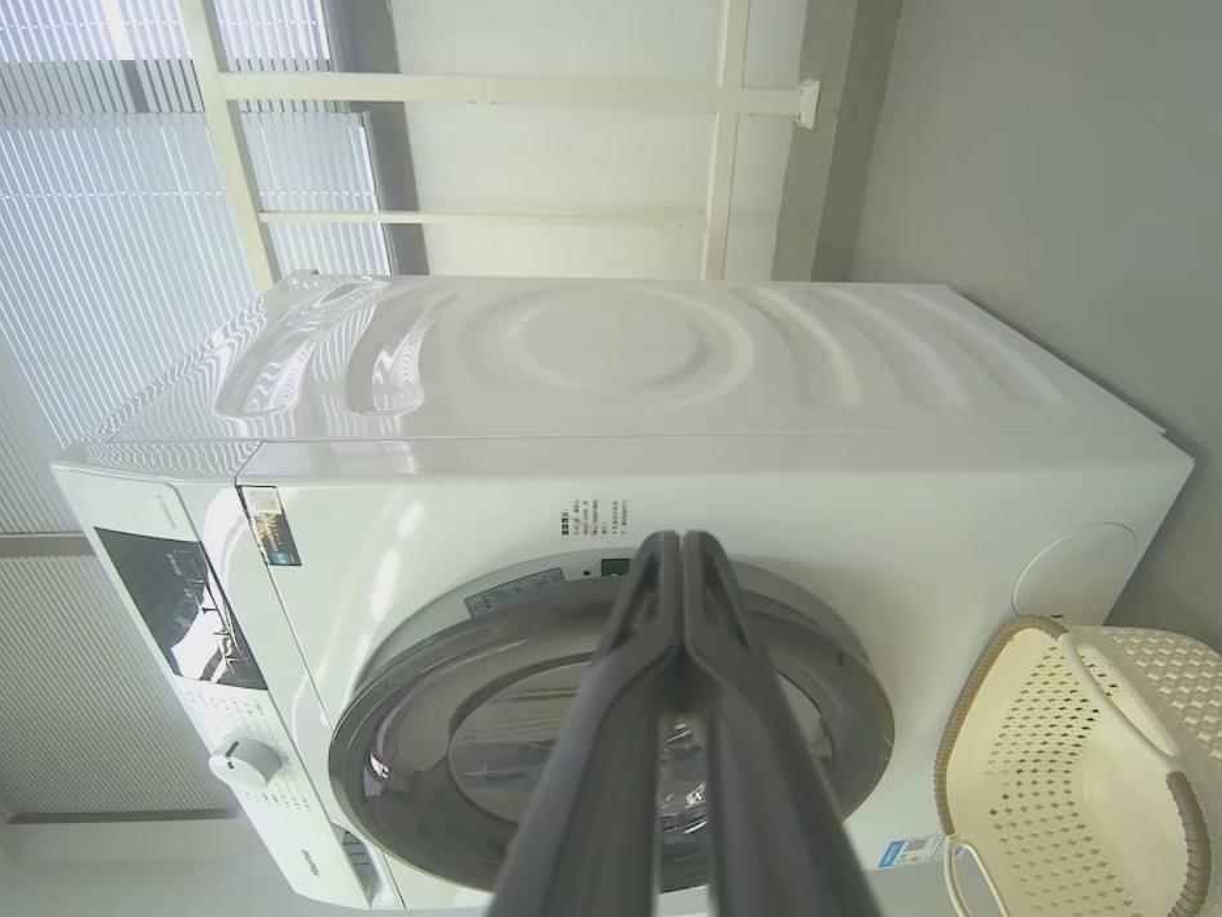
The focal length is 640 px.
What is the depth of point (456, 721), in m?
0.549
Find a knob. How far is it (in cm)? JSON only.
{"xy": [243, 762], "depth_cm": 59.9}
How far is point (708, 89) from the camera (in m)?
1.151
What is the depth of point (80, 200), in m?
1.254
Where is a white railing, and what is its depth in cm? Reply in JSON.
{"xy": [720, 98], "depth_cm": 115.9}
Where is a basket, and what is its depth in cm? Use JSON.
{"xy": [1137, 790], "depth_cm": 57.6}
